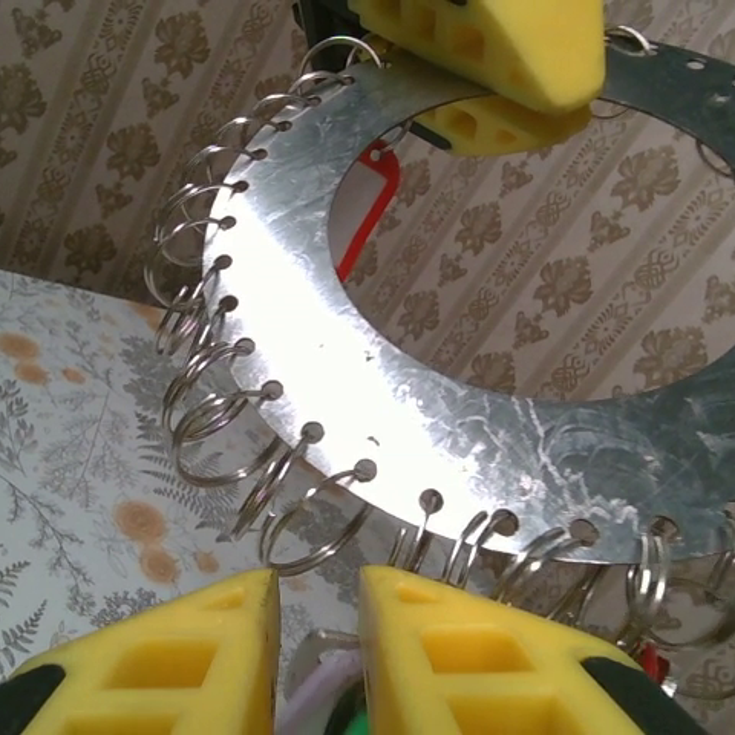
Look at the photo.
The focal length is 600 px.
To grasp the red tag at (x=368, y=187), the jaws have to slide right.
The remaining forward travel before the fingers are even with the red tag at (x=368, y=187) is 87 millimeters.
